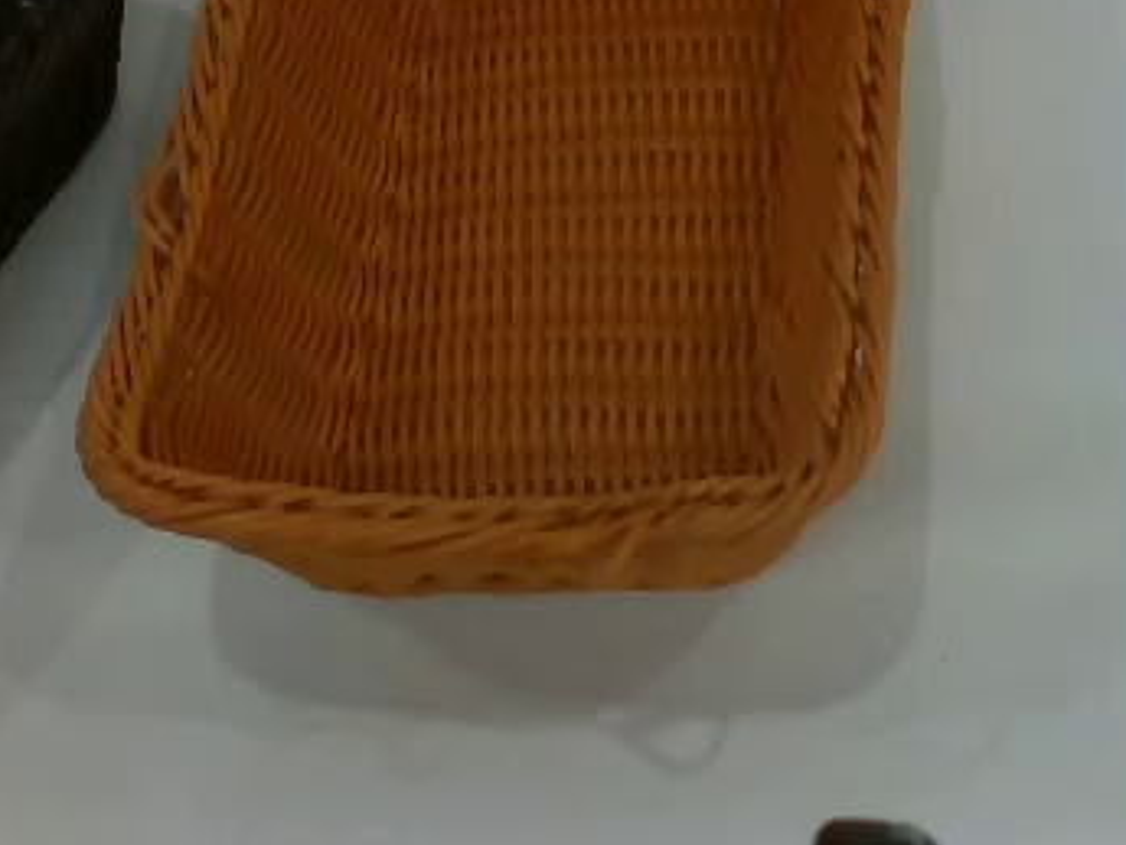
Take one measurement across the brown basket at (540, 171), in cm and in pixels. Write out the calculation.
Real size ≈ 18.4 cm
Edges: (177, 111), (897, 155)
Apparent size = √((897 − 177)² + (155 − 111)²) = 721 px
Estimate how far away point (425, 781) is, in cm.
49.8
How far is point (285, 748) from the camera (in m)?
0.508
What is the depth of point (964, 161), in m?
0.573
